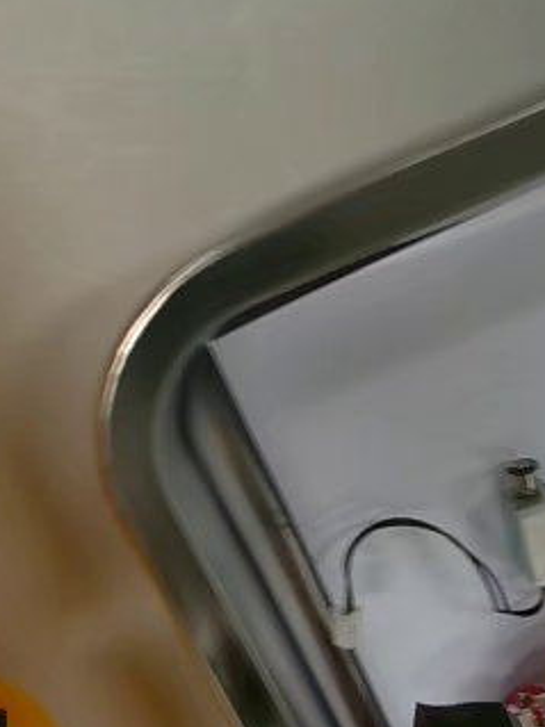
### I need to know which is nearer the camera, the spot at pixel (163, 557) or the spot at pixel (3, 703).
spot at pixel (163, 557)

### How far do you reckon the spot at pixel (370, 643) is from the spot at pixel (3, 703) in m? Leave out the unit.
0.086

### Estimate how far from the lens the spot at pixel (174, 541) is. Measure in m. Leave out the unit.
0.168

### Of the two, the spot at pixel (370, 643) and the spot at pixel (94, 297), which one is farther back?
spot at pixel (370, 643)

